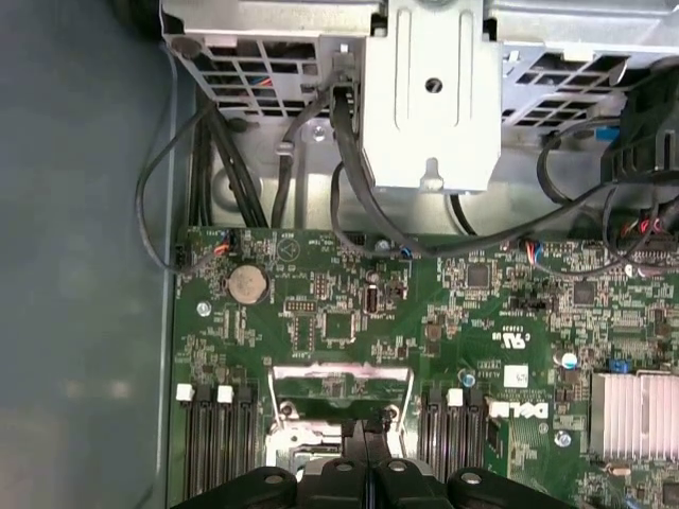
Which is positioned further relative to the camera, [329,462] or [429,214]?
[429,214]

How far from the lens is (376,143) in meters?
0.146

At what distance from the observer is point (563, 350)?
0.226 m

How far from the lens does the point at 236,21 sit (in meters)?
0.149

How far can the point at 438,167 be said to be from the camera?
146mm

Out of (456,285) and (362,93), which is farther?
(456,285)

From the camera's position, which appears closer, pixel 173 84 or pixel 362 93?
pixel 362 93

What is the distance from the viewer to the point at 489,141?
0.146 m

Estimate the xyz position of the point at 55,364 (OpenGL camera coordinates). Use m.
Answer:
(-0.092, -0.034, -0.136)

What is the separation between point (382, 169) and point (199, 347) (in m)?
0.144

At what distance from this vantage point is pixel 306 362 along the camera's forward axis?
8.91 inches

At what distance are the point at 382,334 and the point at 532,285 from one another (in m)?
0.086

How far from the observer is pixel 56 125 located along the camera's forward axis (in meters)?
0.133

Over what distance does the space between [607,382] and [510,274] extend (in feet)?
0.242

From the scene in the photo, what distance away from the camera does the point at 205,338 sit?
227 mm

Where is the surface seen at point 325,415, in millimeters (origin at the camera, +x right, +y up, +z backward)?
(-7, -83, -225)

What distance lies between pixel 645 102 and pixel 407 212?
0.387ft
